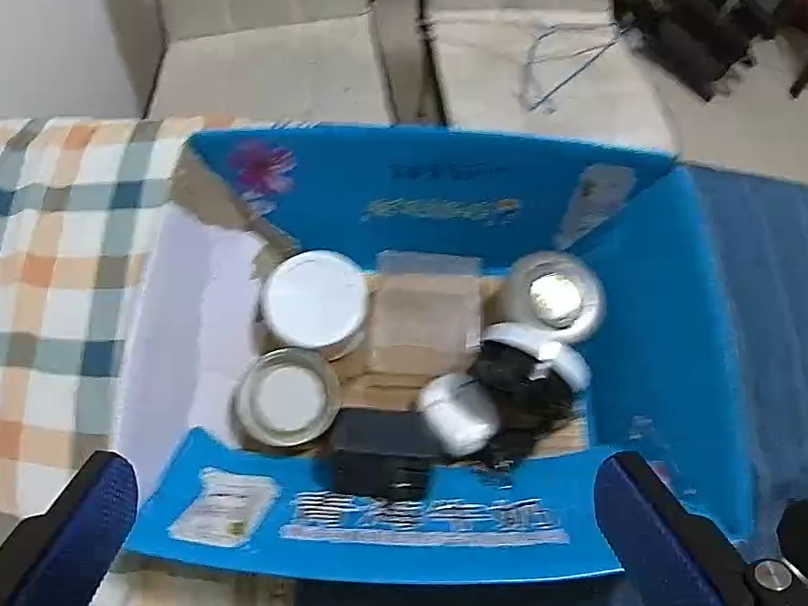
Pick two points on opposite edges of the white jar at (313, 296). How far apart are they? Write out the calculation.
Actual span ≈ 7.0 cm
Endpoints: (303, 348), (323, 250)
Span in pixels = sqrt((323 - 303)^2 + (348 - 250)^2) = 100 px
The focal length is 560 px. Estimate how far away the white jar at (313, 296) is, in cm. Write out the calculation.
Depth = focal length * actual span / span in pixels = 560 * 7.0 / 100 = 39.2 cm
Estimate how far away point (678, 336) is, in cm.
31.8
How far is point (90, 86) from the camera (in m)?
1.013
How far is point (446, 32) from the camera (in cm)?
98.8
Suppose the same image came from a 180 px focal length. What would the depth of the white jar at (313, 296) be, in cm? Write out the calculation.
Depth = focal length * actual span / span in pixels = 180 * 7.0 / 100 = 12.6 cm
